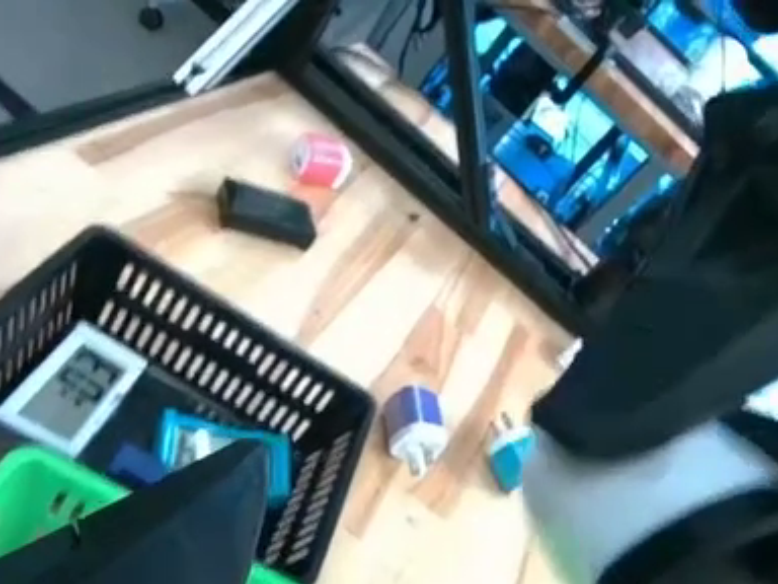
The remaining forward travel before the fingers are even with the blue-and-white plug at (513, 436) is 294 millimetres.
With respect to the fingers, the display at (59, 406) is located on the left.
The distance from the camera to the display at (59, 406) is 276 millimetres.
